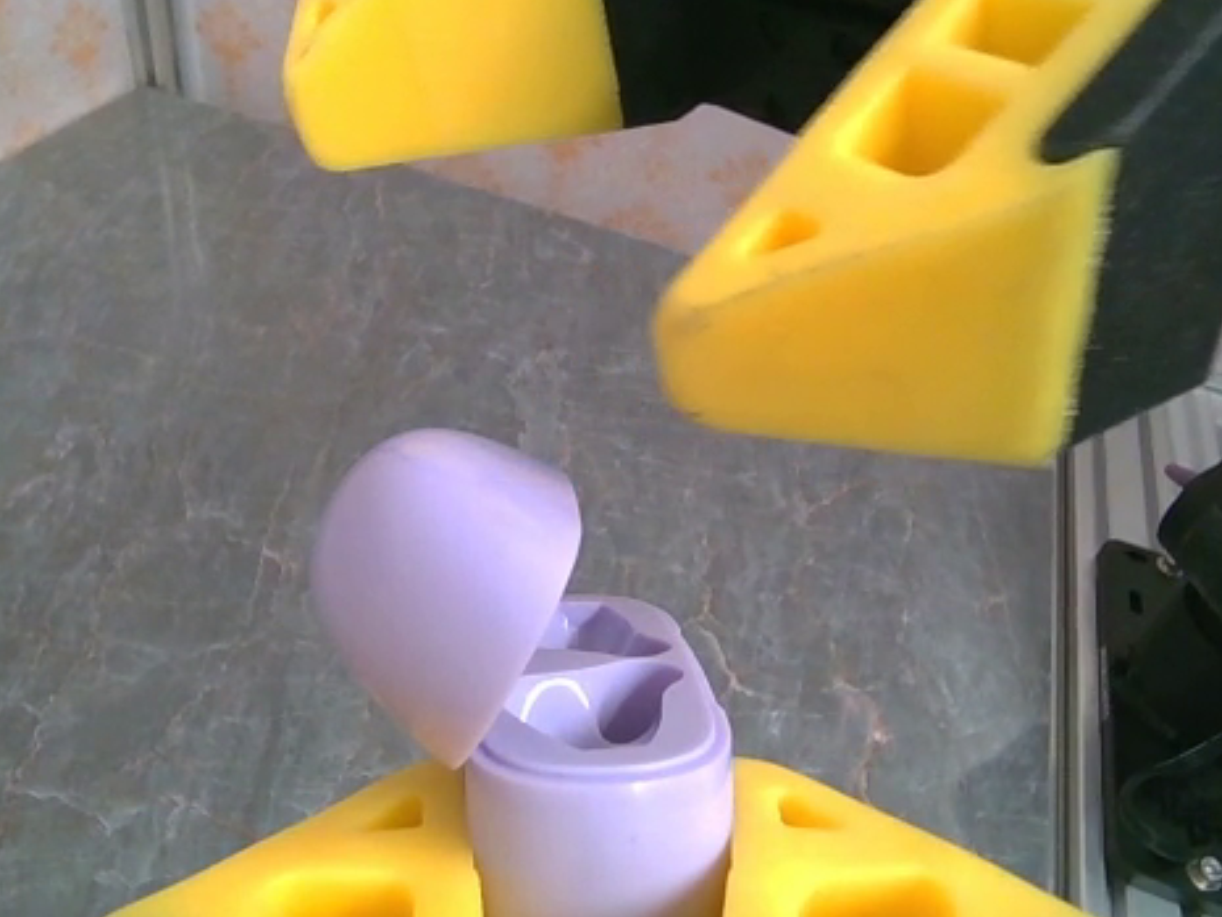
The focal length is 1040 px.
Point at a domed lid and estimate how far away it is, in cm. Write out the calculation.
Location: (450, 537)
Endpoints: (369, 691), (504, 447)
Size in the image = √((504 - 369)² + (691 - 447)²) = 279 px
Real size ≈ 2.0 cm
Depth = focal length · real size / size in the image = 1040 · 2.0 / 279 = 7.5 cm
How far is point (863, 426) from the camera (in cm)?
9.8
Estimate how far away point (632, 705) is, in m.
0.082
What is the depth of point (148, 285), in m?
0.610
